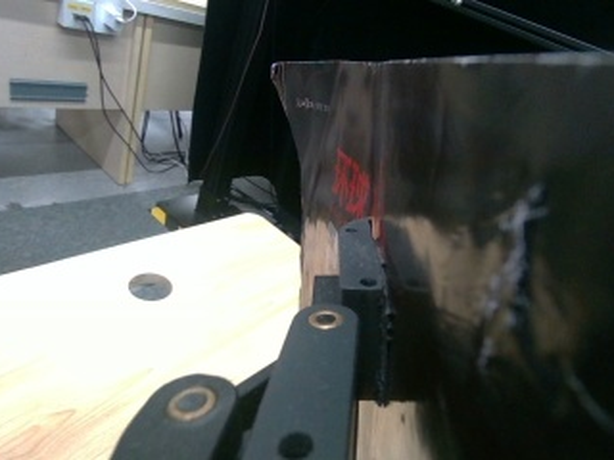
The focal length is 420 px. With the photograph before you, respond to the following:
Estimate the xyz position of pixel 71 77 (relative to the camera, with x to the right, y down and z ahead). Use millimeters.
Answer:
(-758, -495, 1405)

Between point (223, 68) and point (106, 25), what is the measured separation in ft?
1.208

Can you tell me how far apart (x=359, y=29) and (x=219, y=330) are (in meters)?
1.218

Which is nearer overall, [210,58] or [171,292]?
[171,292]

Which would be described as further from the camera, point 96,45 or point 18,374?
point 96,45

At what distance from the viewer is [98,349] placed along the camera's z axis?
1.387ft

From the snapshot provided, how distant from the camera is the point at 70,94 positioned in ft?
4.710

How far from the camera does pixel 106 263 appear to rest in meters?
0.521

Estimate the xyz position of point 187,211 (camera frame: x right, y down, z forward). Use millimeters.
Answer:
(-479, -74, 1721)

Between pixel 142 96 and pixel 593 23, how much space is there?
4.820ft

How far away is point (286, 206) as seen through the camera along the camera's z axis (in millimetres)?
1807

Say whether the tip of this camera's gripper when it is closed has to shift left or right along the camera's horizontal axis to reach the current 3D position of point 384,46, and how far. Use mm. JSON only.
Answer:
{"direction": "right", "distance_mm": 234}

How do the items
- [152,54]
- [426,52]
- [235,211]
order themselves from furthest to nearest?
[235,211], [152,54], [426,52]

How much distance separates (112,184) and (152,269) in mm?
1377

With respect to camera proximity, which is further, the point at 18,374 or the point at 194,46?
the point at 194,46

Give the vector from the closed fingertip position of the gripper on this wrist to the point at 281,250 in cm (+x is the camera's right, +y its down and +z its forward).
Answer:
(-5.8, 2.4, 54.9)

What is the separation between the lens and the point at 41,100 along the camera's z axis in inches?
54.76

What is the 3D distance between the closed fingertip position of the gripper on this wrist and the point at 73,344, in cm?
40.6

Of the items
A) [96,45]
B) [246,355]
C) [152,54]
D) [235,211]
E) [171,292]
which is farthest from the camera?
[235,211]

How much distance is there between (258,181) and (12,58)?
0.949 meters

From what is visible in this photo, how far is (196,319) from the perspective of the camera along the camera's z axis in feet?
1.613

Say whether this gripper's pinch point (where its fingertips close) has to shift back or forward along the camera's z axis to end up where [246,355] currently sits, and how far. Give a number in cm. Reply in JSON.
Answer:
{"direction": "forward", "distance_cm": 35.7}

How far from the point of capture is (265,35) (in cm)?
140.8

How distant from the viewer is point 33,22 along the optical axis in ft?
4.109

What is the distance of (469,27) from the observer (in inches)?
44.16

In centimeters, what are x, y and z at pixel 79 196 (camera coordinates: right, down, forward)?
(-85.0, -12.7, 163.1)

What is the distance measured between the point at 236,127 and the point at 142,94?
15.52 inches
